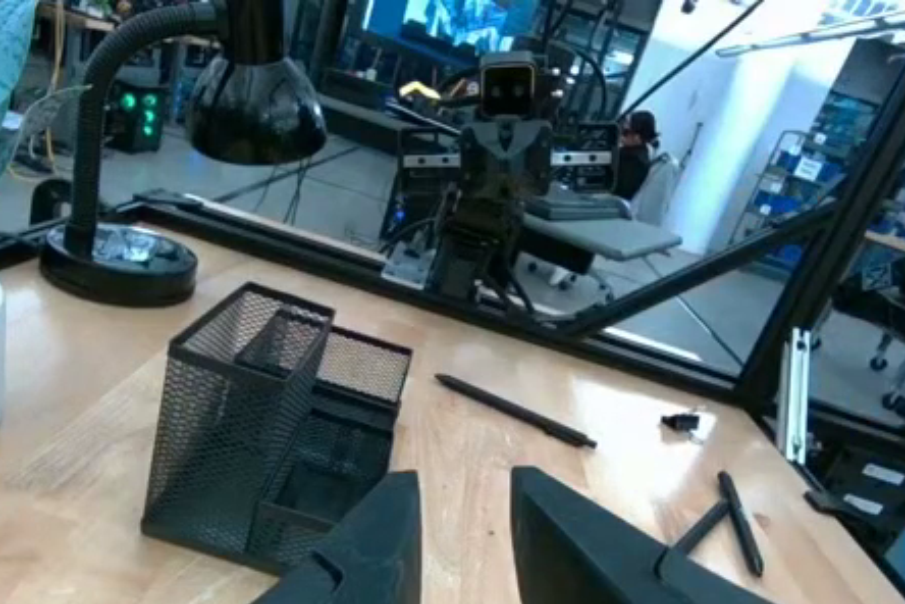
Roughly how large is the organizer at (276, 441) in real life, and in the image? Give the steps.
Physical size ≈ 14.1 cm
Edge pixels: (232, 559), (309, 303)
Size in pixels = √((309 - 232)² + (559 - 303)²) = 267 px
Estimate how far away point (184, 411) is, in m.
0.286
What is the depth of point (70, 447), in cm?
35.9
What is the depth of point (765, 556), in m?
0.465
